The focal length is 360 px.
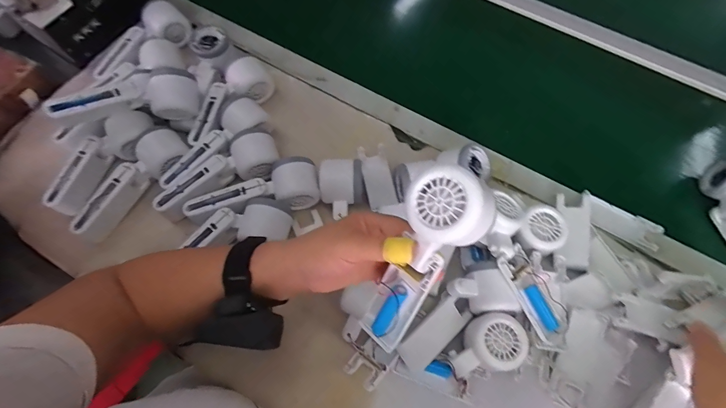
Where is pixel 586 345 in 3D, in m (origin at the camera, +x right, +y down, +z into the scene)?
(0.246, 0.156, 0.397)

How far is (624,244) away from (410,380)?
1.073 ft

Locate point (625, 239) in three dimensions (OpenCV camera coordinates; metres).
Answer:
(0.344, 0.046, 0.472)

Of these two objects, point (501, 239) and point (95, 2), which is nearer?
point (501, 239)

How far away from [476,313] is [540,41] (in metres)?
0.421

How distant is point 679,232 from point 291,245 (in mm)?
566

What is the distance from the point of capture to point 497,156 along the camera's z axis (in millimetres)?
519

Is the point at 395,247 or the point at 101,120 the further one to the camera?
the point at 101,120

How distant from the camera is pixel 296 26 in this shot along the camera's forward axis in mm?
922

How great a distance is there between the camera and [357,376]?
0.399m

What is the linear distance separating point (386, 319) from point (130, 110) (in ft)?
1.373

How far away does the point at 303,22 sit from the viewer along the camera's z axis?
0.929 metres

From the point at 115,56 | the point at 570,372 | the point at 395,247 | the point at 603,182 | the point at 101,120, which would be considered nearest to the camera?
the point at 395,247

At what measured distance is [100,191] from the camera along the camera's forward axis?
43.6 centimetres

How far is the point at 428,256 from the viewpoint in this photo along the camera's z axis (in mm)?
278

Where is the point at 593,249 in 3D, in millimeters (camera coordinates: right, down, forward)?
(283, 56, 443)

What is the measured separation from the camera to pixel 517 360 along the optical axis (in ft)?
1.221

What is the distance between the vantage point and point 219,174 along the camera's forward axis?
0.467 m

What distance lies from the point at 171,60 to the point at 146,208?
9.52 inches

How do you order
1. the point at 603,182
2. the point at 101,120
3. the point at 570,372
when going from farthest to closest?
the point at 603,182 > the point at 101,120 > the point at 570,372

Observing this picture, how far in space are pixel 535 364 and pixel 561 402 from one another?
0.042 meters

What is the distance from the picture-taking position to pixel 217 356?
0.379m

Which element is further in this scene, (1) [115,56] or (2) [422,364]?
(1) [115,56]
